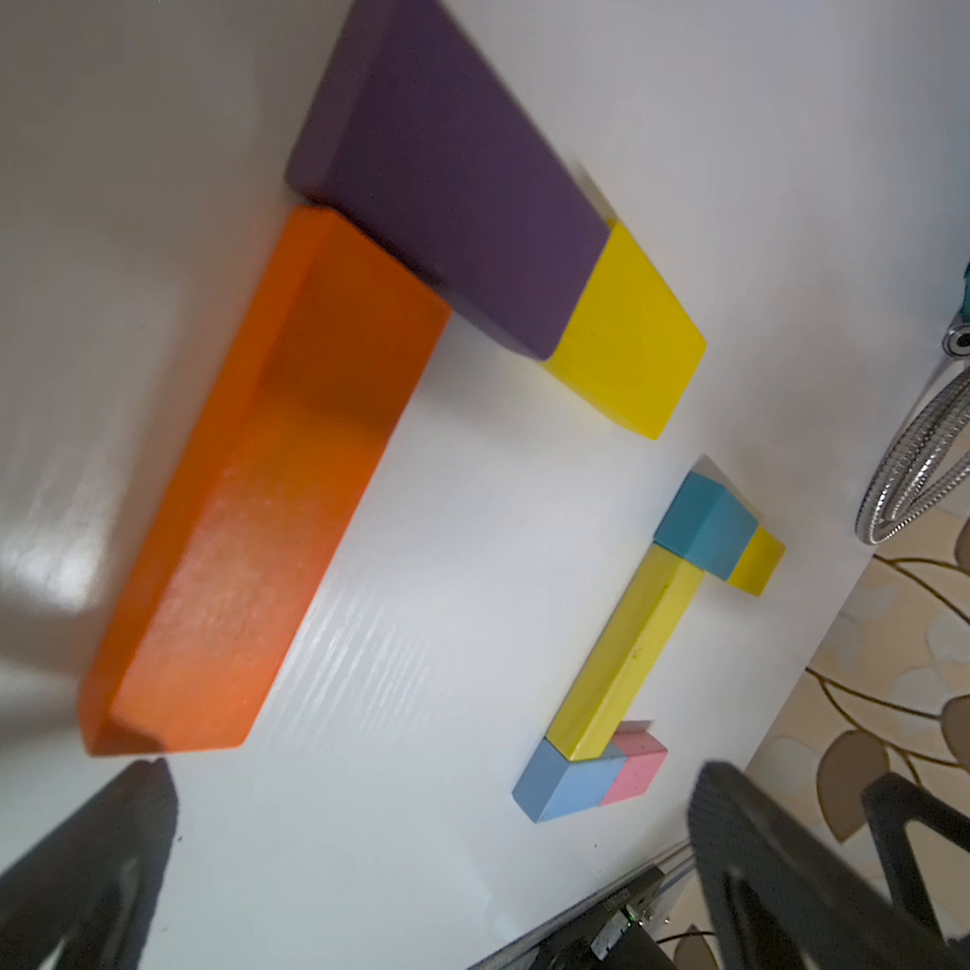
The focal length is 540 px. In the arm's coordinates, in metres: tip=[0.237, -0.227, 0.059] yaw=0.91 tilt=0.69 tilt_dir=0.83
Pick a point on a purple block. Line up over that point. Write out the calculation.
Purple block: at (421, 153)
Going straight down, the gripper lands at: (311, 639)
Offset right in the image: about 0.023 m
Offset up in the image: about 0.091 m
Image right, in the arm's axes = (cos(yaw), sin(yaw)) = (cos(0.91), sin(0.91)) = (0.614, 0.790)
Image up, in the arm's axes = (-sin(yaw), cos(yaw)) = (-0.790, 0.614)
Move = offset right * image right + offset up * image up = 0.023 * (0.614, 0.790) + 0.091 * (-0.790, 0.614) = (-0.058, 0.074) m
Goal = tip + move = (0.237, -0.227) + (-0.058, 0.074) = (0.179, -0.153) m
Distance to move = sqrt((-0.058)^2 + 0.074^2) = 0.094 m
Already lined up (within 0.02 m)? 0.094 >= 0.02, so no
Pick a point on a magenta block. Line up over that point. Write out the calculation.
Magenta block: at (647, 752)
Going straight down, the gripper lands at: (311, 639)
Offset right in the image: about 0.162 m
Offset up in the image: about -0.161 m
Image right, in the arm's axes = (cos(yaw), sin(yaw)) = (cos(0.91), sin(0.91)) = (0.614, 0.790)
Image up, in the arm's axes = (-sin(yaw), cos(yaw)) = (-0.790, 0.614)
Move = offset right * image right + offset up * image up = 0.162 * (0.614, 0.790) + (-0.161) * (-0.790, 0.614) = (0.227, 0.029) m
Goal = tip + move = (0.237, -0.227) + (0.227, 0.029) = (0.464, -0.198) m
Distance to move = sqrt(0.227^2 + 0.029^2) = 0.229 m
Already lined up (within 0.02 m)? 0.229 >= 0.02, so no
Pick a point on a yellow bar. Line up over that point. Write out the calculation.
Yellow bar: at (664, 584)
Going straight down, the gripper lands at: (311, 639)
Offset right in the image: about 0.138 m
Offset up in the image: about -0.046 m, after correcting for the viewing angle (in raw pixels, the point is above the landing spot)
Image right, in the arm's axes = (cos(yaw), sin(yaw)) = (cos(0.91), sin(0.91)) = (0.614, 0.790)
Image up, in the arm's axes = (-sin(yaw), cos(yaw)) = (-0.790, 0.614)
Move = offset right * image right + offset up * image up = 0.138 * (0.614, 0.790) + (-0.046) * (-0.790, 0.614) = (0.121, 0.081) m
Goal = tip + move = (0.237, -0.227) + (0.121, 0.081) = (0.358, -0.146) m
Distance to move = sqrt(0.121^2 + 0.081^2) = 0.146 m
Already lined up (within 0.02 m)? 0.146 >= 0.02, so no
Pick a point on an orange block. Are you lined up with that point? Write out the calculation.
Orange block: at (340, 331)
Going straight down, the gripper lands at: (311, 639)
Offset right in the image: about 0.006 m
Offset up in the image: about 0.068 m
Image right, in the arm's axes = (cos(yaw), sin(yaw)) = (cos(0.91), sin(0.91)) = (0.614, 0.790)
Image up, in the arm's axes = (-sin(yaw), cos(yaw)) = (-0.790, 0.614)
Move = offset right * image right + offset up * image up = 0.006 * (0.614, 0.790) + 0.068 * (-0.790, 0.614) = (-0.050, 0.046) m
Goal = tip + move = (0.237, -0.227) + (-0.050, 0.046) = (0.187, -0.181) m
Distance to move = sqrt((-0.050)^2 + 0.046^2) = 0.068 m
Lined up (within 0.02 m)? 0.068 >= 0.02, so no
